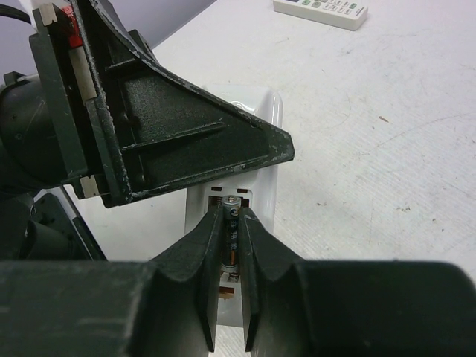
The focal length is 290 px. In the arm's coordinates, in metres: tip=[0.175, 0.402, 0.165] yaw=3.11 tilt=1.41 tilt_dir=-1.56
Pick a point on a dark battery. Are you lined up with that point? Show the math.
Dark battery: pixel (230, 202)
Spot straight below the gripper: (230, 214)
Error right in the image ≈ 0.002 m
Error up in the image ≈ 0.004 m
Image right, in the arm's axes = (cos(yaw), sin(yaw)) = (cos(3.11), sin(3.11)) = (-1.000, 0.032)
Image up, in the arm's axes = (-sin(yaw), cos(yaw)) = (-0.032, -1.000)
Move = error right × image right + error up × image up = 0.002 × (-1.000, 0.032) + 0.004 × (-0.032, -1.000) = (-0.002, -0.004) m
New position = tip + move = (0.175, 0.402) + (-0.002, -0.004) = (0.173, 0.398) m
Distance to move = √((-0.002)² + (-0.004)²) = 0.004 m
Lined up (within 0.02 m)? 0.004 < 0.02, so yes
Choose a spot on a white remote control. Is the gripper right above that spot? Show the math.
White remote control: pixel (347, 15)
Spot straight below the gripper: (230, 214)
Error right in the image ≈ 0.130 m
Error up in the image ≈ 0.348 m
Image right, in the arm's axes = (cos(yaw), sin(yaw)) = (cos(3.11), sin(3.11)) = (-1.000, 0.032)
Image up, in the arm's axes = (-sin(yaw), cos(yaw)) = (-0.032, -1.000)
Move = error right × image right + error up × image up = 0.130 × (-1.000, 0.032) + 0.348 × (-0.032, -1.000) = (-0.141, -0.344) m
New position = tip + move = (0.175, 0.402) + (-0.141, -0.344) = (0.034, 0.058) m
Distance to move = √((-0.141)² + (-0.344)²) = 0.372 m
Lined up (within 0.02 m)? 0.372 ≥ 0.02, so no
